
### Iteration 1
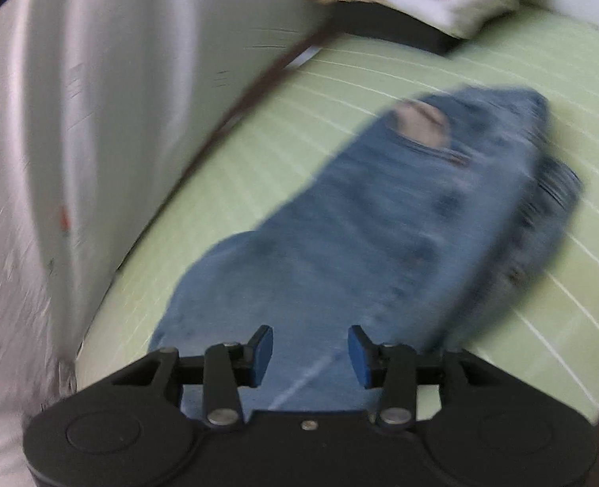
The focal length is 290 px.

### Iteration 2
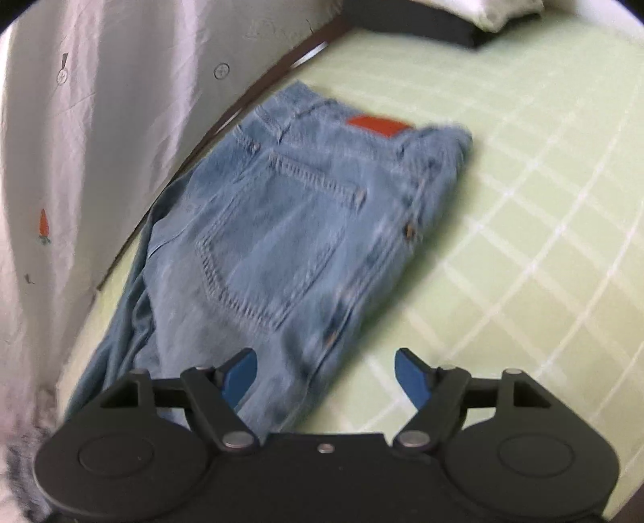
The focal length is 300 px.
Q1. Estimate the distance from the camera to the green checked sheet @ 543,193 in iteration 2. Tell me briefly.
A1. About 167 millimetres from the camera.

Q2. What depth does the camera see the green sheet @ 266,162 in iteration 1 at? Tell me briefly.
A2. Its depth is about 405 millimetres.


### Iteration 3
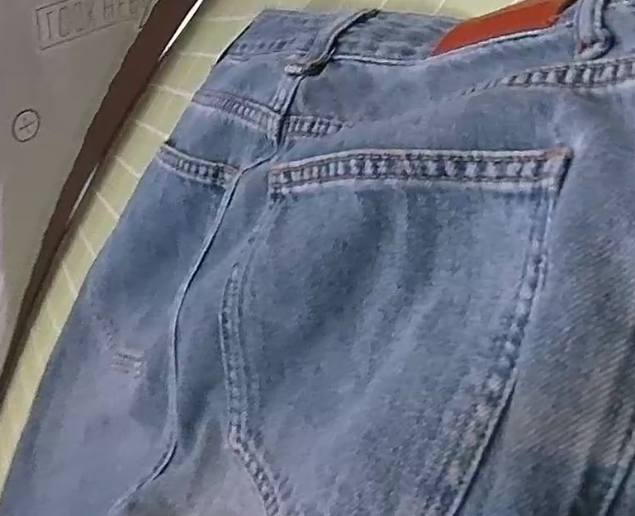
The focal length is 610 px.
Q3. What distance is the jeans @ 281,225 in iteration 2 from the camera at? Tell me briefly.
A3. The depth is 247 millimetres.

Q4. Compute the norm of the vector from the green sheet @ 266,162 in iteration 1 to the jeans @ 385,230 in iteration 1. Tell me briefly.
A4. ~241 millimetres

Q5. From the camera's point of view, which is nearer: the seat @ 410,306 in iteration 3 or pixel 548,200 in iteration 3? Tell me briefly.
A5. Pixel 548,200 in iteration 3 is in front.

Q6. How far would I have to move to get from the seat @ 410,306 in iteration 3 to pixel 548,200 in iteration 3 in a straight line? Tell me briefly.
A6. ~61 millimetres

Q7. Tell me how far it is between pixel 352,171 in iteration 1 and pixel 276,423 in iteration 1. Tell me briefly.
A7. The distance is about 233 millimetres.

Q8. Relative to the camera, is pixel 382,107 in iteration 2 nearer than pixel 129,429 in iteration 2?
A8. No.

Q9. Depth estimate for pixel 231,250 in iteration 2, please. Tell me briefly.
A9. It's about 260 millimetres away.

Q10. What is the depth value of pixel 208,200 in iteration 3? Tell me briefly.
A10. The camera is 329 millimetres from pixel 208,200 in iteration 3.

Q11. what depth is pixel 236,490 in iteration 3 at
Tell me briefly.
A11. Looks like 235 millimetres.

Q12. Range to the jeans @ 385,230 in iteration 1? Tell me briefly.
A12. Its depth is about 220 millimetres.

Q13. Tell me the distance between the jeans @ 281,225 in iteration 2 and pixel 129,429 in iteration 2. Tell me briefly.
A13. I get 213 millimetres.

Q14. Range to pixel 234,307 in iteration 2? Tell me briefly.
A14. Its depth is about 231 millimetres.

